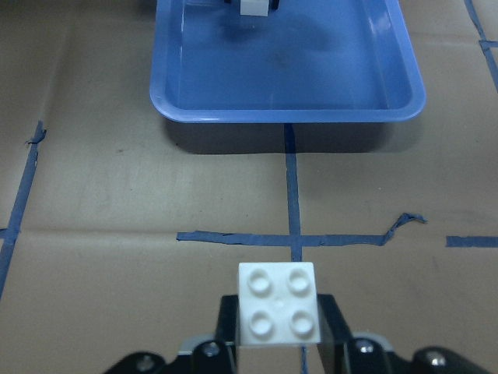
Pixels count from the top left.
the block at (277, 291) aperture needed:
1.2 in.
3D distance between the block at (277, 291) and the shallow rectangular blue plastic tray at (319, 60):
12.5 in.
